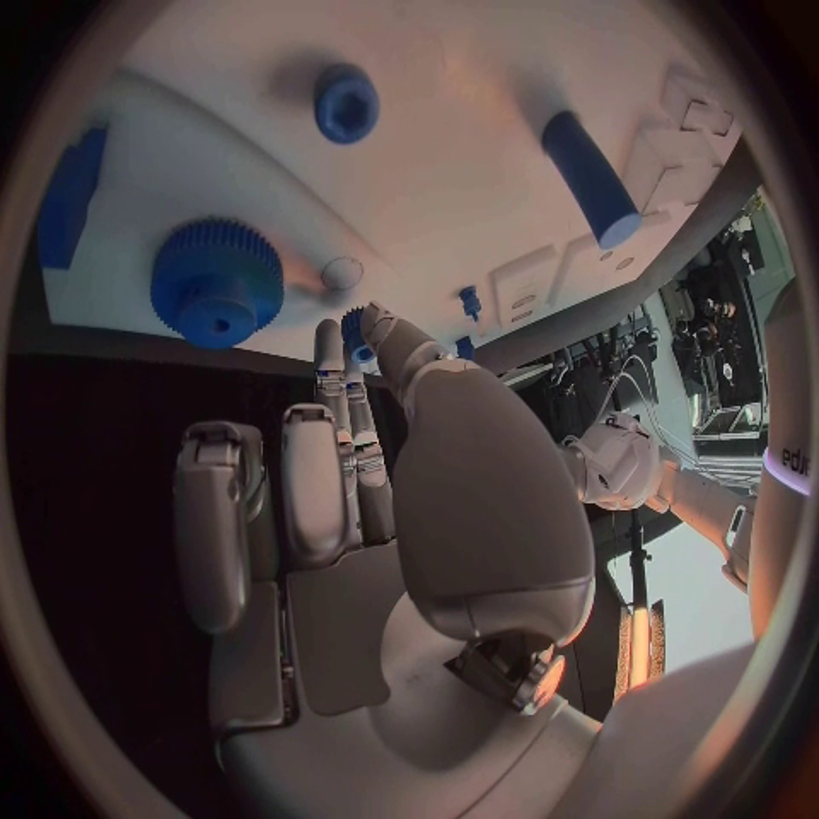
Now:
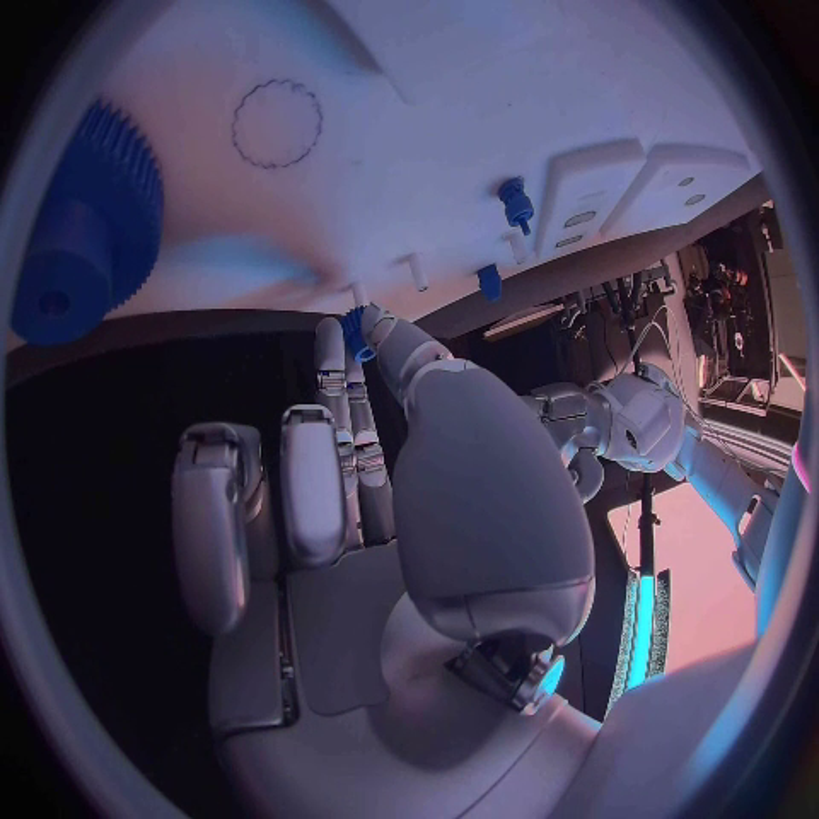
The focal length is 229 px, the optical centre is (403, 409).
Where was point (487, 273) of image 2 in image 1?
[462, 344]
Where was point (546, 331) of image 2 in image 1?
[540, 390]
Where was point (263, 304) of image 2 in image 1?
[306, 358]
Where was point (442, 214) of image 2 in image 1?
[424, 310]
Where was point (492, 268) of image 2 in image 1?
[466, 339]
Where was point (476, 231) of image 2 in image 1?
[449, 317]
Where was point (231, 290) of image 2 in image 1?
[290, 346]
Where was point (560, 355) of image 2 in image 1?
[553, 413]
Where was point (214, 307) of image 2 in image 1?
[276, 355]
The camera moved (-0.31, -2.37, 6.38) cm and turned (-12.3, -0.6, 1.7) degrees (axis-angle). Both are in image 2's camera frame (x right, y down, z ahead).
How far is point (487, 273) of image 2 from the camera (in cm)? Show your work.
In image 1: (462, 344)
Lens distortion: too large to triangulate
Depth ~ 18.1 cm
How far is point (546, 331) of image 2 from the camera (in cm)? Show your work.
In image 1: (540, 390)
Lens distortion: too large to triangulate
Depth ~ 203.1 cm
